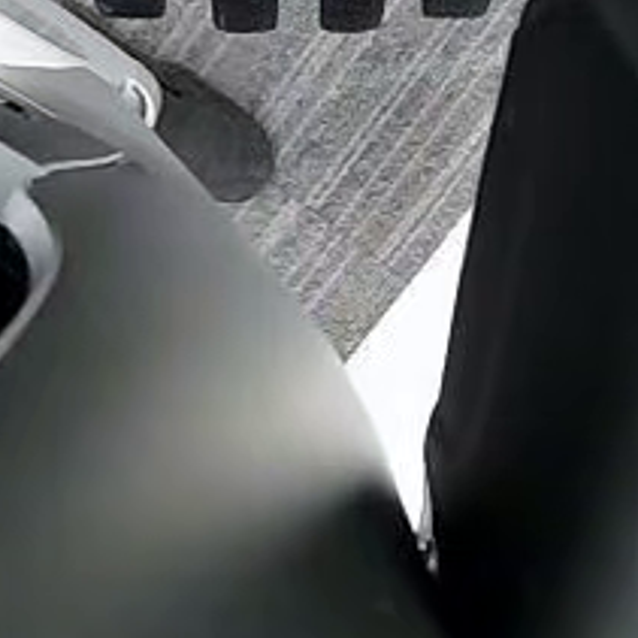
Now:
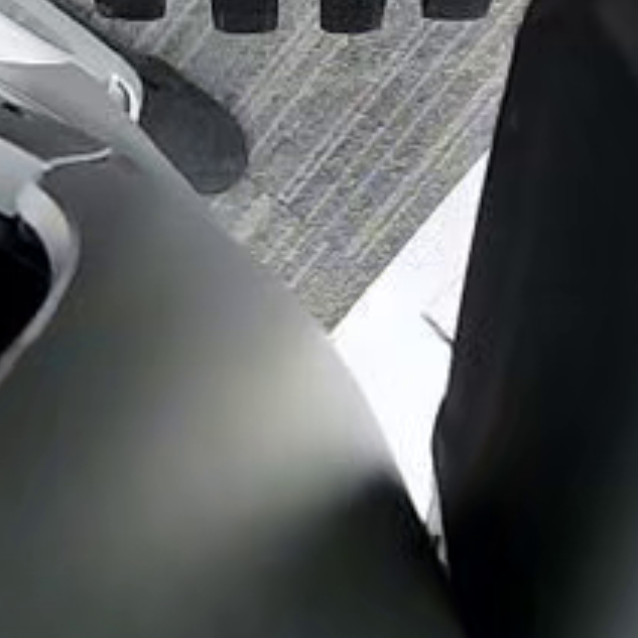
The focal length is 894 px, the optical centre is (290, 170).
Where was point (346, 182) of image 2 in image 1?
[375, 186]
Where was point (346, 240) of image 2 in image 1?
[376, 244]
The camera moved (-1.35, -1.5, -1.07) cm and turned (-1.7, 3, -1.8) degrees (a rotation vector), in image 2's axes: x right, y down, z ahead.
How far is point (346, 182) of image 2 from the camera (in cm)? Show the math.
Same point in image 1: (375, 186)
Lens distortion: small
Without the rotation = (375, 186) rotated by (1.7, -3, 1.8) degrees = (328, 161)
Shift in y = 161 − 182 = -21 px
Pixels from centre = 161 − 170 = -9 px
Depth = (focal length × move down − pixels from centre × move ahead) / shift = (894 × (-1.5) − (-9) × (-1.07)) / (-21) = (-1341 − 9.63) / (-21) = -1350.63 / (-21) = 64.3 cm
